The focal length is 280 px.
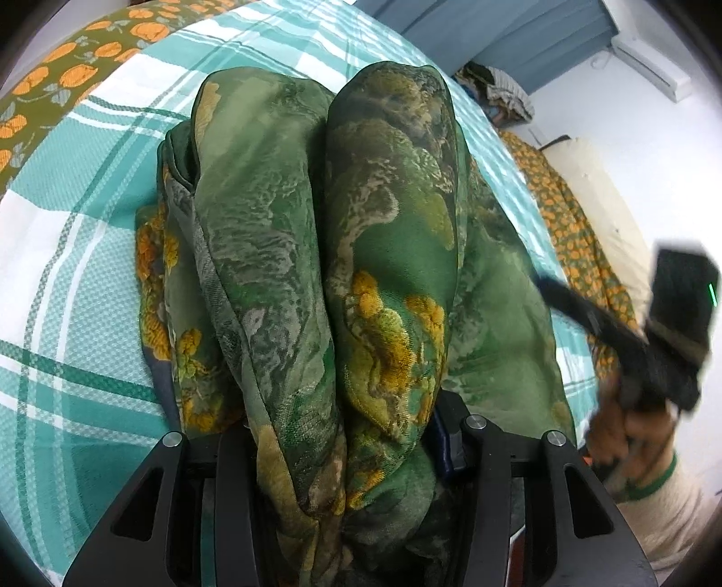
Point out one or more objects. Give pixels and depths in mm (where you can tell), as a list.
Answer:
- bed (68, 289)
- green garment (361, 253): 71 mm

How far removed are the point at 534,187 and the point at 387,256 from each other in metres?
1.431

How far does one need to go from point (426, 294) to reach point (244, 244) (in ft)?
0.159

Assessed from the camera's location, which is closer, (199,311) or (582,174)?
(199,311)

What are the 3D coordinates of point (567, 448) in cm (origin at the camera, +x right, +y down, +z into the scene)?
(6.0, 4.3, 5.4)

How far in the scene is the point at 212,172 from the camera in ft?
0.222

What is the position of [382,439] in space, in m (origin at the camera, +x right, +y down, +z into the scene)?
(0.006, 0.037, 0.067)

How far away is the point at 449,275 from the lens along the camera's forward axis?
0.074 metres

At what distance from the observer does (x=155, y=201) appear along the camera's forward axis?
0.108m

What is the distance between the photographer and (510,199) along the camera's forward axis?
2.146ft

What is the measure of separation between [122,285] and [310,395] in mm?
101

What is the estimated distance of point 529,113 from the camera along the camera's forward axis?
1689mm

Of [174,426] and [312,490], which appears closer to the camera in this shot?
[312,490]

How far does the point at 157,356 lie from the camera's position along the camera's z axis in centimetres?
8.8

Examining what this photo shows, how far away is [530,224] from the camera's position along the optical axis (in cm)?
74.3

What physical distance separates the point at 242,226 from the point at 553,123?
8.653 ft

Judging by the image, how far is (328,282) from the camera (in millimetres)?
75

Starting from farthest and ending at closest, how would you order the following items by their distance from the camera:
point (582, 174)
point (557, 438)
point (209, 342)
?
point (582, 174) → point (209, 342) → point (557, 438)
